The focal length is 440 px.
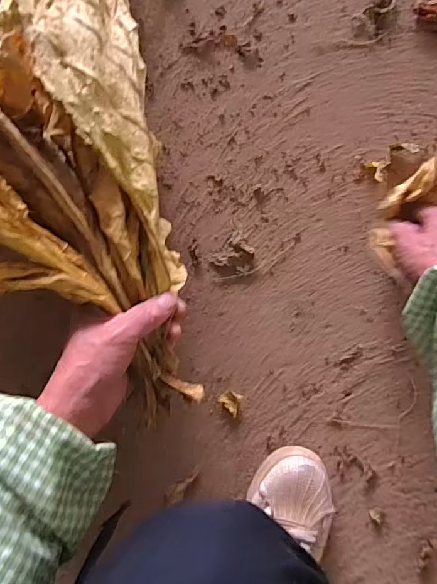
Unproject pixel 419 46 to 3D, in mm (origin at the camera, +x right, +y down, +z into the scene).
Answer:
(218, -266, 461)

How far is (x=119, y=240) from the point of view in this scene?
0.317 meters

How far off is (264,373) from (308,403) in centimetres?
6.2

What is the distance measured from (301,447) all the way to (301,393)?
0.057m

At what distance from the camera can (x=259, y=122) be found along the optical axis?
46.8cm

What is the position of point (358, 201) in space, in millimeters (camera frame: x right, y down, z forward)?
(154, -100, 481)

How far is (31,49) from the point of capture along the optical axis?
0.984 ft

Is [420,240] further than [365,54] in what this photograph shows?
No

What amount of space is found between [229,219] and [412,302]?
0.678 feet

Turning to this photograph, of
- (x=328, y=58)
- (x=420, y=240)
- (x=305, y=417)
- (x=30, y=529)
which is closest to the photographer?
(x=30, y=529)

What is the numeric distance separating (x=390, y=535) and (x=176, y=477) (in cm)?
25.6

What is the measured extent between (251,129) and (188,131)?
6.9 centimetres

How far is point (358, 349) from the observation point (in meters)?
0.502

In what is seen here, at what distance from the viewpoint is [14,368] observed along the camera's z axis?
20.29 inches

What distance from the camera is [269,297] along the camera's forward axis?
492 millimetres

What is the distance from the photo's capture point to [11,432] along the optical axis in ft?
0.907

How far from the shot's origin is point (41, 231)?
0.294m

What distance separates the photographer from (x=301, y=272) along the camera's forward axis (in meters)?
0.490

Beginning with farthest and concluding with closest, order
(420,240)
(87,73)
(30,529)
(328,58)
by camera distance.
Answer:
(328,58)
(420,240)
(87,73)
(30,529)

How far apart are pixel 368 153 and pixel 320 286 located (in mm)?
154

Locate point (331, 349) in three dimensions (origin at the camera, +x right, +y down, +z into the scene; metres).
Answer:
(0.126, 0.064, 0.502)

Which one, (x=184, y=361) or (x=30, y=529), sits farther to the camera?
(x=184, y=361)

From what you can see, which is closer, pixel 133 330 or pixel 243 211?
pixel 133 330
